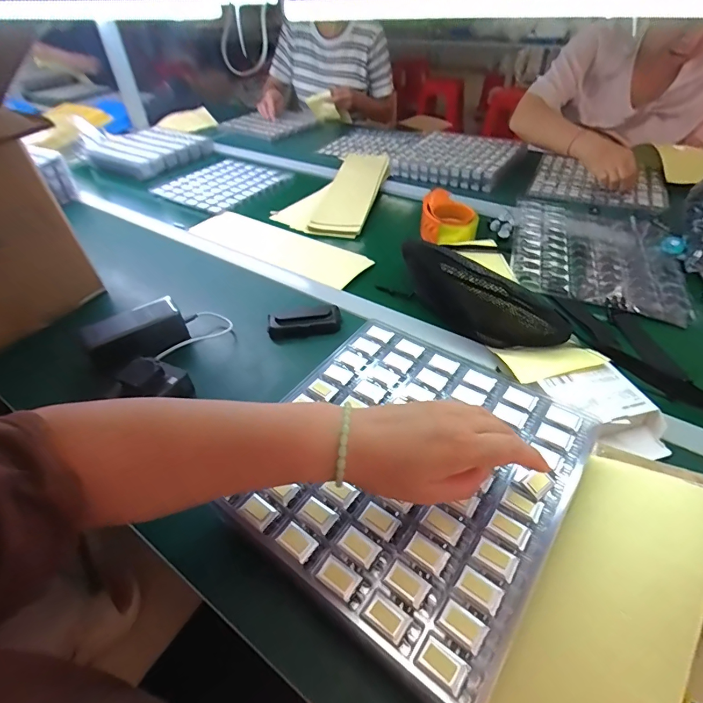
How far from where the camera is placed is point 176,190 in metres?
1.01

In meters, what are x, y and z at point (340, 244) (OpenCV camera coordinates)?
(-0.022, -0.216, 0.828)

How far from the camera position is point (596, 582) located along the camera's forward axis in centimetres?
32.0

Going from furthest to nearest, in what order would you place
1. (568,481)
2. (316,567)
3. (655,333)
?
1. (655,333)
2. (568,481)
3. (316,567)

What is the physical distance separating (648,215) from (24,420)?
3.237 ft

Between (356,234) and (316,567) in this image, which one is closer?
(316,567)

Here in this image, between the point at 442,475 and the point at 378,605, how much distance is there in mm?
100

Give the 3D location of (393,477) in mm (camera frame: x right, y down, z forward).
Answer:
(30, 89, 289)

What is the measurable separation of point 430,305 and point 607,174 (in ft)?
1.65

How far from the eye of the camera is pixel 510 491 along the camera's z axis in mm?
339

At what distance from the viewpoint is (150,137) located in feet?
4.22

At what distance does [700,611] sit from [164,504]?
401 mm

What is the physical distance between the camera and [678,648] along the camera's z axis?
29.0 cm

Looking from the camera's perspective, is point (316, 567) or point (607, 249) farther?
point (607, 249)

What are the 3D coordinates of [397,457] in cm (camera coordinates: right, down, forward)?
(3.2, 7.4, 28.6)

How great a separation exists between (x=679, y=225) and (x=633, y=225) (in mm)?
86

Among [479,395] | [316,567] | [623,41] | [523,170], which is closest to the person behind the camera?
[316,567]

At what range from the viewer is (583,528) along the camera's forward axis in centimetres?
35.0

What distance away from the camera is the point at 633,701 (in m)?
0.28

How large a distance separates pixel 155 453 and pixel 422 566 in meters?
0.21

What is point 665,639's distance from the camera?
0.959 ft

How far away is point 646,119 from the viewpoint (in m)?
1.03

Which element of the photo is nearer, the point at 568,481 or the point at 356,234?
the point at 568,481
